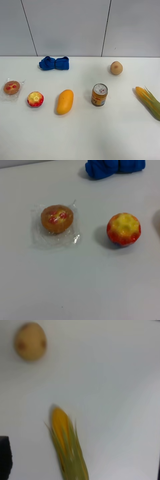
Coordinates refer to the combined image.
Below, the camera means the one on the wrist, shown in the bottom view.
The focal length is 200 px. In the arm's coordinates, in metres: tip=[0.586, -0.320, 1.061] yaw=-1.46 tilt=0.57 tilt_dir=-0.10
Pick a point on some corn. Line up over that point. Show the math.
Corn: pixel (67, 446)
Going straight down, the gripper lands at: (73, 439)
Error right in the picture ≈ -0.010 m
Error up in the picture ≈ -0.013 m
Picture right, in the arm's axes = (cos(yaw), sin(yaw)) = (cos(-1.46), sin(-1.46)) = (0.111, -0.994)
Picture up, in the arm's axes = (-sin(yaw), cos(yaw)) = (0.994, 0.111)
Move = error right × picture right + error up × picture up = -0.010 × (0.111, -0.994) + (-0.013) × (0.994, 0.111) = (-0.014, 0.008) m
Goal = tip + move = (0.586, -0.320) + (-0.014, 0.008) = (0.572, -0.312) m
Distance to move = √((-0.014)² + 0.008²) = 0.016 m
Lined up before moving (within 0.02 m)? 0.016 < 0.02, so yes
